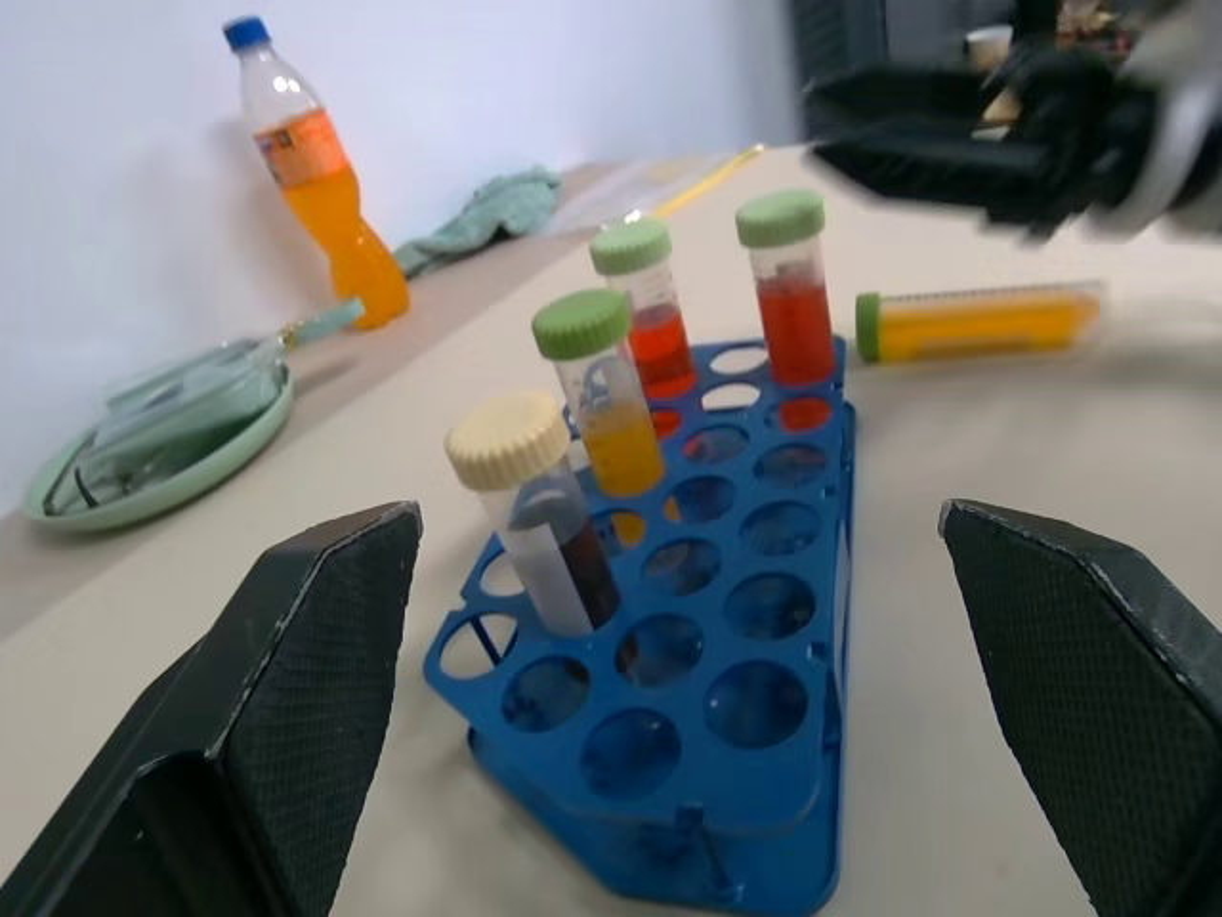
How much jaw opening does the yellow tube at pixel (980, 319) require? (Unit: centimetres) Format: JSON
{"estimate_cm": 3.3}
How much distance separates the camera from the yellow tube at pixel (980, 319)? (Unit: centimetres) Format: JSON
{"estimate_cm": 38.1}
